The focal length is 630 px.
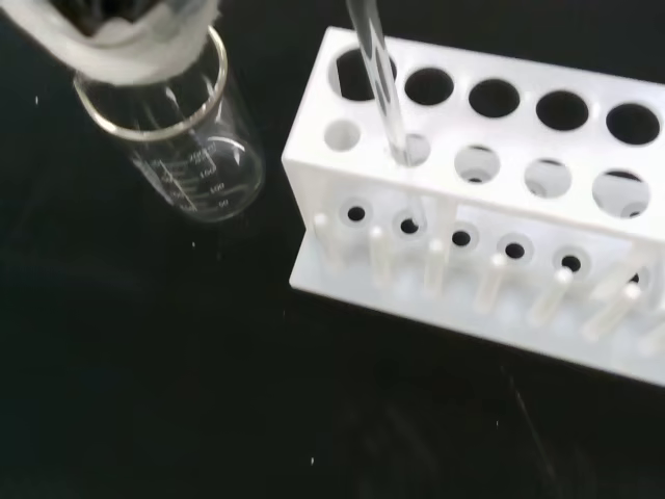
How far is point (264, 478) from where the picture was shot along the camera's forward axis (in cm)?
31.2

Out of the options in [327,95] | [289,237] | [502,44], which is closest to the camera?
[327,95]

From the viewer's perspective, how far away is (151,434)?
12.84 inches

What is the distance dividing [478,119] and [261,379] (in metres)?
0.17

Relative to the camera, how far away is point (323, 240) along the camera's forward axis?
0.30 m

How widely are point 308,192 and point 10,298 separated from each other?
188 millimetres

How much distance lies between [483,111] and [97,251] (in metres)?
0.24

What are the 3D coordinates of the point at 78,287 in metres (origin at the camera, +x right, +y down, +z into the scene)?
(-0.144, 0.021, 0.360)

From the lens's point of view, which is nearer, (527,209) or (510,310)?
(527,209)

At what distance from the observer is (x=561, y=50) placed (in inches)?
14.99

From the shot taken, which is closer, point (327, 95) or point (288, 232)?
point (327, 95)

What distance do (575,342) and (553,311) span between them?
1.08 inches

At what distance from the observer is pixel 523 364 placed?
318 millimetres

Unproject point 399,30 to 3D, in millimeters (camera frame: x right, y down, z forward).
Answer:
(40, -138, 399)

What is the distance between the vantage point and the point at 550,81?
27.4 cm

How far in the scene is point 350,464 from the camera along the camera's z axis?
1.018 feet

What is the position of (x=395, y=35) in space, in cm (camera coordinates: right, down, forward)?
(3.8, -13.4, 39.8)

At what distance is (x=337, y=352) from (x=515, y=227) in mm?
116

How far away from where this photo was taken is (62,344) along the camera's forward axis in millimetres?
349

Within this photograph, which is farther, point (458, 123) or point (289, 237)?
point (289, 237)

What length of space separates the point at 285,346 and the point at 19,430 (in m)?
0.14

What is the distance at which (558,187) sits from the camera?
0.34 meters

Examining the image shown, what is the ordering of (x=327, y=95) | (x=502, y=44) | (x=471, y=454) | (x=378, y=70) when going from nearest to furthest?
(x=378, y=70) → (x=327, y=95) → (x=471, y=454) → (x=502, y=44)
